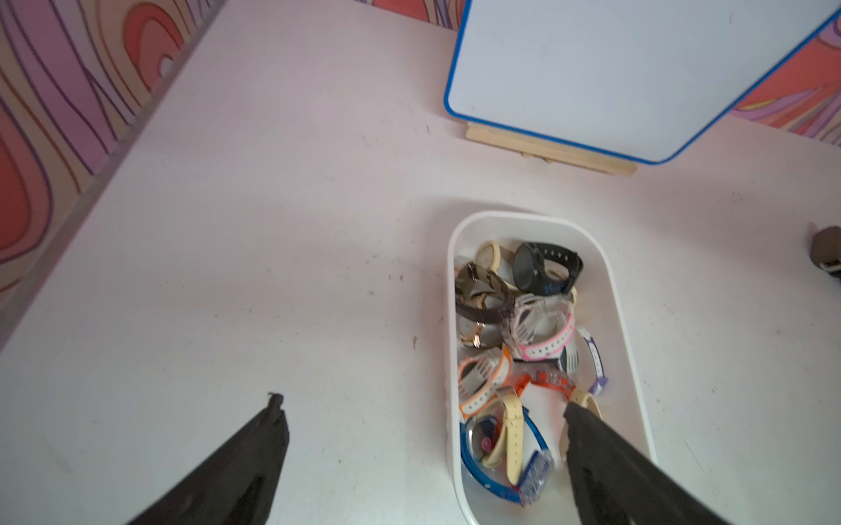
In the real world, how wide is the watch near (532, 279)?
Side to side, the width of the watch near (532, 279) is about 6.6 cm.
